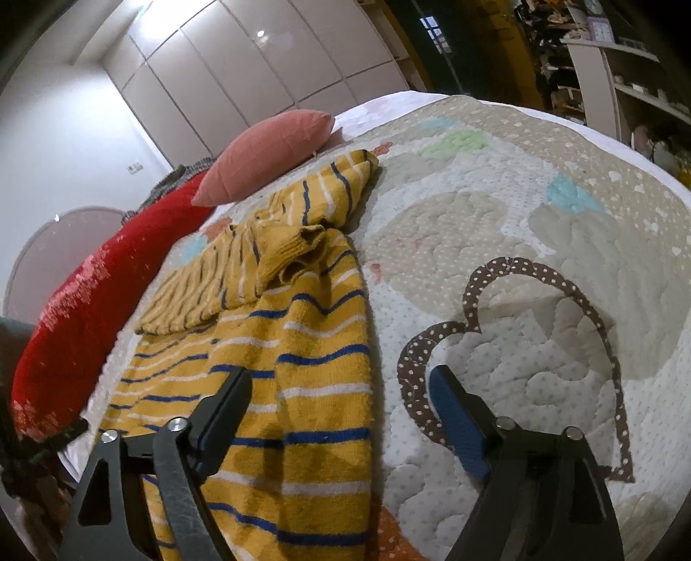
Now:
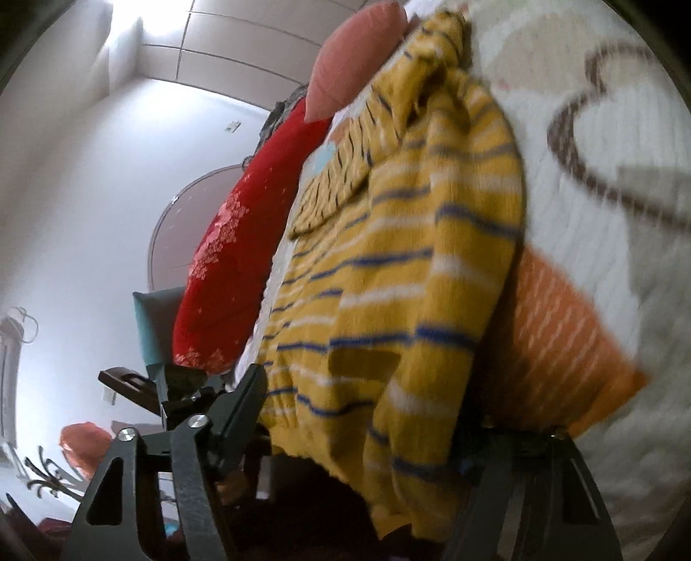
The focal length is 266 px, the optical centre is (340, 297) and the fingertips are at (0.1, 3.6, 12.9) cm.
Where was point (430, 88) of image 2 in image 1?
[301, 262]
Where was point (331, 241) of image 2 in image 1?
[171, 363]
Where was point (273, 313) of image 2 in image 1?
[109, 407]
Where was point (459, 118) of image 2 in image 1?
[320, 298]
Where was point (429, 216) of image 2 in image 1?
[268, 404]
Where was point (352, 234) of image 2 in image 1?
[191, 370]
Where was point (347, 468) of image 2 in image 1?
out of view
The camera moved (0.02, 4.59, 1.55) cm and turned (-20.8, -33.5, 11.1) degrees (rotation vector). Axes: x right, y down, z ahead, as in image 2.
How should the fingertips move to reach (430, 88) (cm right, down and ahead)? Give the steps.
In image 1: (301, 262)
Lens distortion: too large to triangulate
Depth ≈ 13.7 cm
Right of the camera ≈ 6.4 cm
Down from the camera ≈ -14.9 cm
Offset = (right, down, depth) − fingertips = (6.4, -14.9, 13.7) − (0.1, 3.6, 12.9) = (6.3, -18.5, 0.8) cm
Between the fingers? no
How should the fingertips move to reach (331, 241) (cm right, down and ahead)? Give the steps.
In image 1: (171, 363)
Lens distortion: too large to triangulate
Depth ≈ 27.5 cm
Right of the camera = (x − centre x) × depth ÷ focal length = (331 − 340) × 27.5 ÷ 266 = -0.9 cm
Down from the camera = (y − centre y) × depth ÷ focal length = (241 − 297) × 27.5 ÷ 266 = -5.8 cm
Offset = (right, down, depth) − fingertips = (-0.9, -5.8, 27.5) − (0.1, 3.6, 12.9) = (-1.0, -9.4, 14.6) cm
Between the fingers? no
